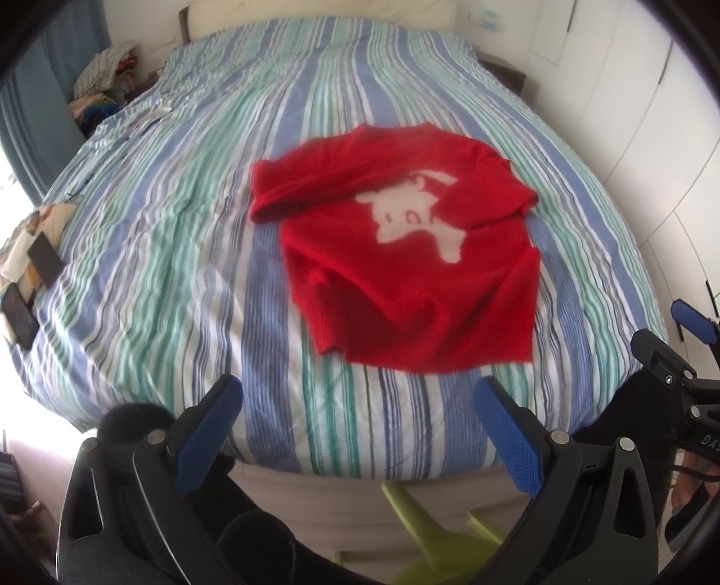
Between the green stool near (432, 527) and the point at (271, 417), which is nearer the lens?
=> point at (271, 417)
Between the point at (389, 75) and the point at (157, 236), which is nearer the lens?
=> point at (157, 236)
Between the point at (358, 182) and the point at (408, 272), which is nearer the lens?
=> point at (408, 272)
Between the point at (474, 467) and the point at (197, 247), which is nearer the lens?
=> point at (474, 467)
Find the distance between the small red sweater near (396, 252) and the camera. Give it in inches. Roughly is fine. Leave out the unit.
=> 12
